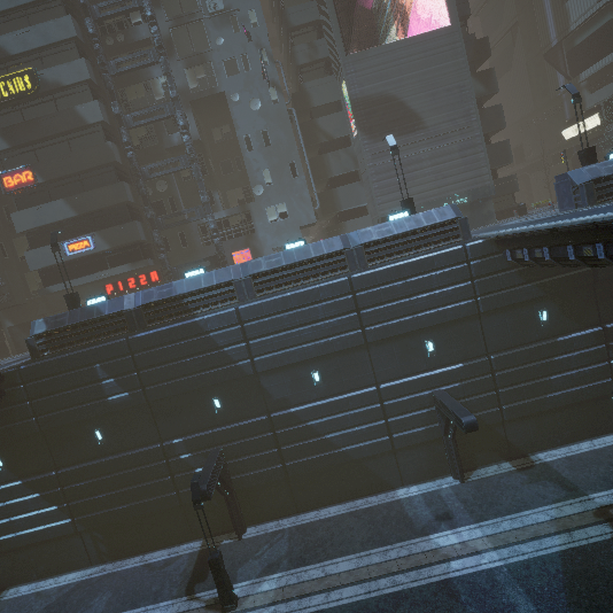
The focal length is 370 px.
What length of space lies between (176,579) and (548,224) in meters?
23.3

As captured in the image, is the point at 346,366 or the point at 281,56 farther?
the point at 281,56

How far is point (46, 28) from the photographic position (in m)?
25.5

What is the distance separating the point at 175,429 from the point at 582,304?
73.5ft

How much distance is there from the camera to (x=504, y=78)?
53110 millimetres

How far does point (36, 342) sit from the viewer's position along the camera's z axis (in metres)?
18.9

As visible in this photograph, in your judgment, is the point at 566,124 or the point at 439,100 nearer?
the point at 439,100

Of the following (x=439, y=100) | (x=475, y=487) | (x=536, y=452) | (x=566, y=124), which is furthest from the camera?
(x=566, y=124)

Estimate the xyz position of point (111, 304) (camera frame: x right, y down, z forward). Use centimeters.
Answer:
(-1048, -8, 1924)

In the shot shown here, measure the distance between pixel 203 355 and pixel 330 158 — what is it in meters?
21.2

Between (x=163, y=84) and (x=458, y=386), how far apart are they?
102ft

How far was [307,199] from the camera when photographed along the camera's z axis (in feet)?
100

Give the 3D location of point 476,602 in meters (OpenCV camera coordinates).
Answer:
(6.04, 10.55, 13.42)

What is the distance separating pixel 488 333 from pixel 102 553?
24364 mm

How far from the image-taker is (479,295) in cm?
1927

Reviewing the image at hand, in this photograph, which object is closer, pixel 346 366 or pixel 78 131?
pixel 346 366

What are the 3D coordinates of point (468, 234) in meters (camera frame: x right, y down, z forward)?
(8.28, -3.68, 19.27)

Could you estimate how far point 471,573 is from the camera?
47.7ft

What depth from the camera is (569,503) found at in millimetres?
16700

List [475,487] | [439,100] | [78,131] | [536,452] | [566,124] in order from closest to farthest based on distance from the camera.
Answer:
1. [475,487]
2. [536,452]
3. [78,131]
4. [439,100]
5. [566,124]

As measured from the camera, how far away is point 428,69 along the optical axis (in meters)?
28.5

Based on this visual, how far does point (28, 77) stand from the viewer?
1006 inches

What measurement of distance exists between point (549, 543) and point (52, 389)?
23.8 m
